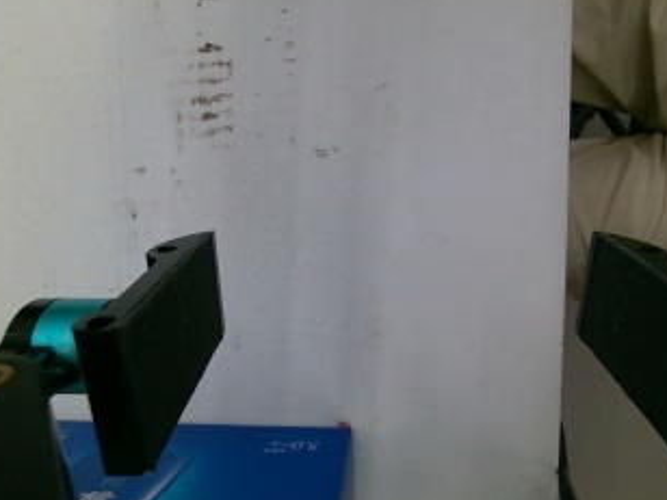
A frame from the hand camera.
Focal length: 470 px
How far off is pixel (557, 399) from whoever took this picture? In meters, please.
0.304 meters, roughly.
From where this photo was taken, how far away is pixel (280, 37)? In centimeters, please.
It's 31.2 centimeters away.
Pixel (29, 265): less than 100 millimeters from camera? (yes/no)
no
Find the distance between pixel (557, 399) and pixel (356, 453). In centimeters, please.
Somewhere around 14.0 centimeters.
